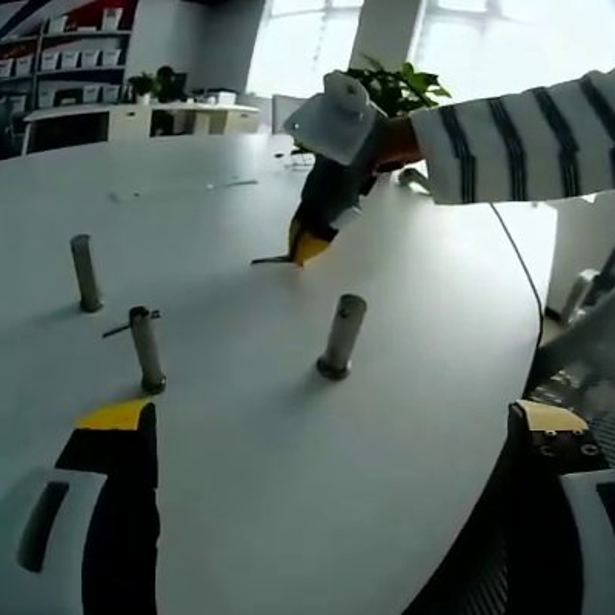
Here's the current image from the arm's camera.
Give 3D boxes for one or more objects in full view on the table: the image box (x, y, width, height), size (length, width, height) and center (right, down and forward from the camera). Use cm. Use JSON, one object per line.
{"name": "metal cylinder", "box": [129, 308, 37, 86], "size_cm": [1.6, 0.8, 6.5], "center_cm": [-10.1, 3.3, 18.6]}

